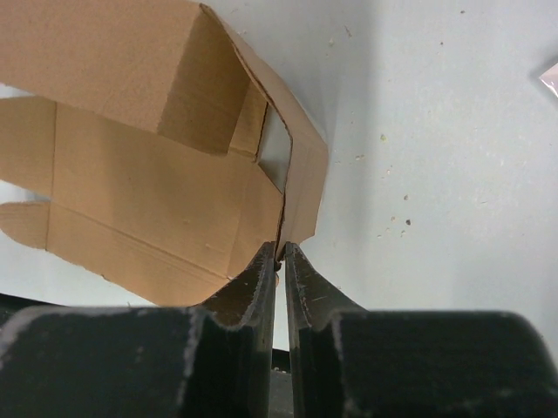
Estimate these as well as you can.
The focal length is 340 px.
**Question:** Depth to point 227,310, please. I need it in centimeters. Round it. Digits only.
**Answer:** 8

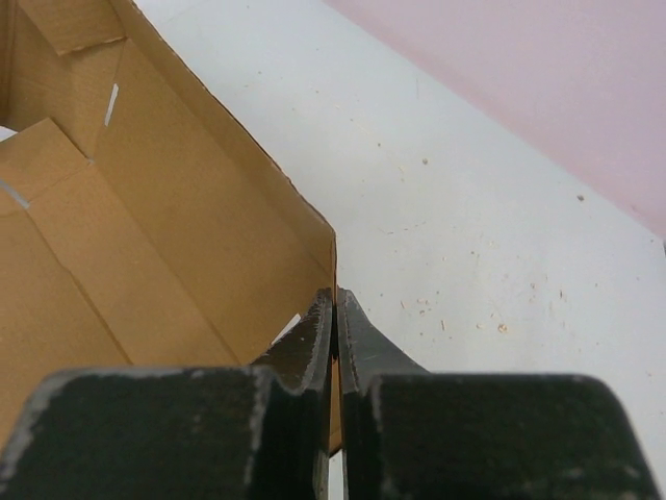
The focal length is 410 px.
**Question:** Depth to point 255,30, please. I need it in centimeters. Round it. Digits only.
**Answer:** 49

